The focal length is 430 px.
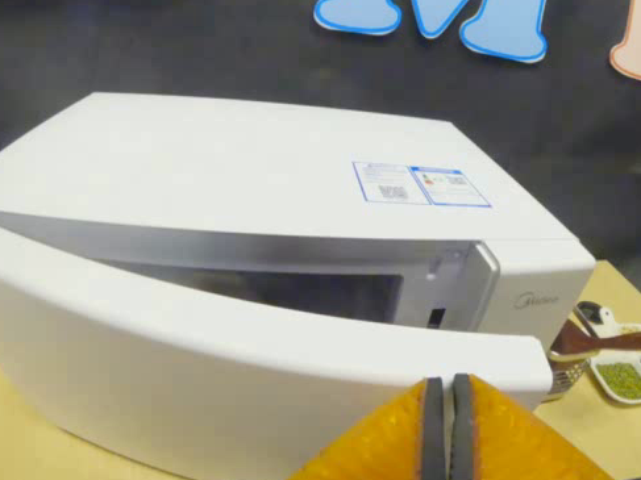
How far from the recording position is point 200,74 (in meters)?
0.511

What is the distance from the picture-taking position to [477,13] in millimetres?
490

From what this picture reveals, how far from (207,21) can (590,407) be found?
74.2 cm

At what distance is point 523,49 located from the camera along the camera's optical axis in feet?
1.709

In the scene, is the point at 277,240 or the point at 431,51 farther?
the point at 431,51

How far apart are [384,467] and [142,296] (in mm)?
106

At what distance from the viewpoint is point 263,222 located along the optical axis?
0.757ft

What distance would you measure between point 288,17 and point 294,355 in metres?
0.506

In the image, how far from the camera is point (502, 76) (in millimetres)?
545

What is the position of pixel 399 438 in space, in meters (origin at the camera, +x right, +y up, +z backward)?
(0.017, -0.063, -0.104)

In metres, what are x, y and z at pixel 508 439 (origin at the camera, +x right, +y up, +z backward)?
(0.045, -0.063, -0.093)

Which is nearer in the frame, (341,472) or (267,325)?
(341,472)

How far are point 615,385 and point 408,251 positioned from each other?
427mm

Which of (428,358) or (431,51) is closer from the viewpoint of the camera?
(428,358)

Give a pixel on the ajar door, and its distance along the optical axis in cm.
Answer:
(198, 368), 14.6 cm

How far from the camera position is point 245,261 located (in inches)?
9.09

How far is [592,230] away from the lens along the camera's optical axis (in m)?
0.675

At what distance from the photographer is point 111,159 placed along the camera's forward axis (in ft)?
0.908
